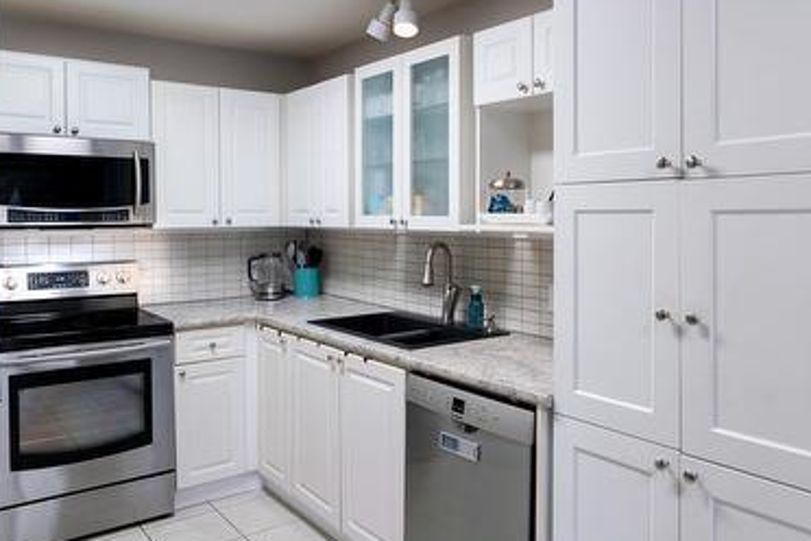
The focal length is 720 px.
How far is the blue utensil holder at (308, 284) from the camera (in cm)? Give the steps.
Endpoints: (306, 265), (306, 298)
True size ≈ 19.4 cm
Size in the image = 298 - 265 = 33 px
Depth = focal length × true size / size in the image = 720 × 19.4 / 33 = 423.3 cm
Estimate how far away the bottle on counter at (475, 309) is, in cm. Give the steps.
Endpoints: (476, 284), (474, 327)
True size ≈ 18.6 cm
Size in the image = √((476 - 474)² + (327 - 284)²) = 43 px
Depth = focal length × true size / size in the image = 720 × 18.6 / 43 = 311.4 cm
